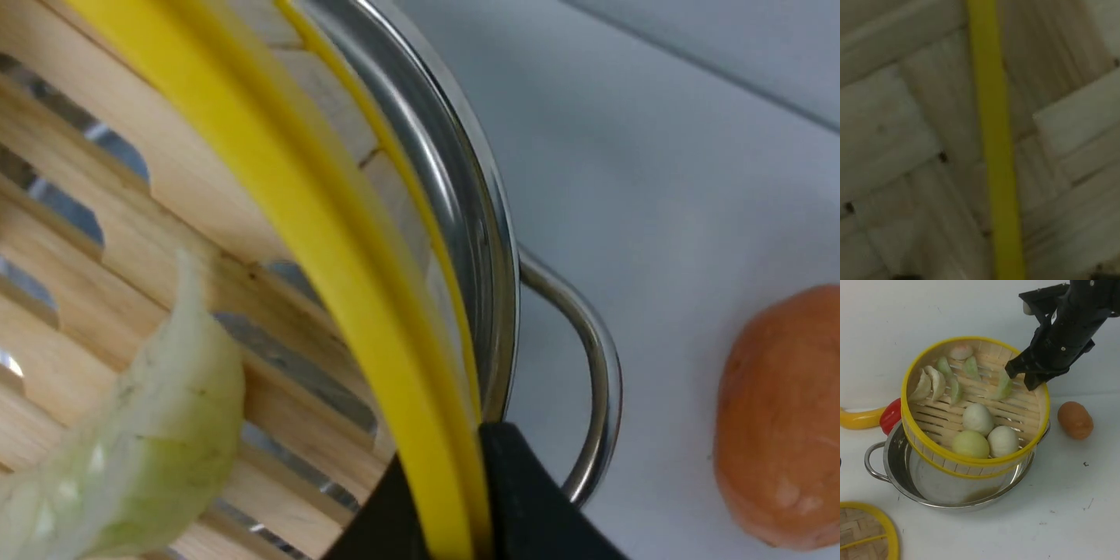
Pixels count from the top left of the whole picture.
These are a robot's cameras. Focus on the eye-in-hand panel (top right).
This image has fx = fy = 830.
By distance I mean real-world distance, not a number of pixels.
### Could you work out the distance between the point at (1016, 56) and the point at (989, 201)? Roughly is fine. Write numbers in words.
one inch

### Estimate the distance that separates the point at (1040, 26) and the point at (895, 18). Roughly is fine. Write numbers in words.
one inch

### What's the depth to the point at (985, 118)? Roughly is fine. Write numbers in words.
five inches

